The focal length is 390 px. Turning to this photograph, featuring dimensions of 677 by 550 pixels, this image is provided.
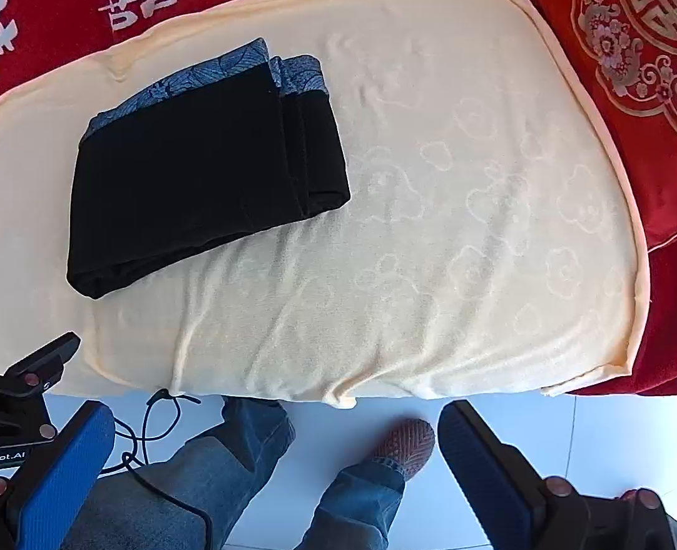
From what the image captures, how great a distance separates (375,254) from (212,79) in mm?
226

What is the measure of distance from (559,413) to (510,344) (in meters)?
0.563

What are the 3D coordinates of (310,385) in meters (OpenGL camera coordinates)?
(-0.025, -0.101, -0.349)

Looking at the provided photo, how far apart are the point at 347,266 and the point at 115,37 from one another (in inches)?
18.79

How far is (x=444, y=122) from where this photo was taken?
36.4 cm

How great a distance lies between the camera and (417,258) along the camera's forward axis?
1.142 feet

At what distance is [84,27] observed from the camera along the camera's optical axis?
40.2 cm

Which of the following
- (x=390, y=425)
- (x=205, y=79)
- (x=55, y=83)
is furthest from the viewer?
(x=390, y=425)

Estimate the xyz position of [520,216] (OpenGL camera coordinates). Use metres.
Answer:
(0.176, 0.057, -0.344)

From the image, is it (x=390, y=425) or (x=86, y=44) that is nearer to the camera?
(x=86, y=44)

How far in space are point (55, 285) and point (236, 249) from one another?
9.89 inches

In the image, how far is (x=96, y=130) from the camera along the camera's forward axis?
349 mm

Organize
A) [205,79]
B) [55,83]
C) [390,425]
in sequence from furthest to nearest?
[390,425] → [55,83] → [205,79]

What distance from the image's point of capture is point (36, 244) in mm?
401

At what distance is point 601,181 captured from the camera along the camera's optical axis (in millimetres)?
340

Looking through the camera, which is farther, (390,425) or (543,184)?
(390,425)

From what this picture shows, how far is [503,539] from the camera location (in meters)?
0.071

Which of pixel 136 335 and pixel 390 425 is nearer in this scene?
pixel 136 335

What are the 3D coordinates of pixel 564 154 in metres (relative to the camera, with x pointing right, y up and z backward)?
(0.242, 0.126, -0.348)

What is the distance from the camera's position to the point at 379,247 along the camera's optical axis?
1.154 ft

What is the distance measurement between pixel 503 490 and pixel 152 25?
23.85 inches

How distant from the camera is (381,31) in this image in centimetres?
39.1

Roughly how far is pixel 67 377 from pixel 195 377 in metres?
0.193
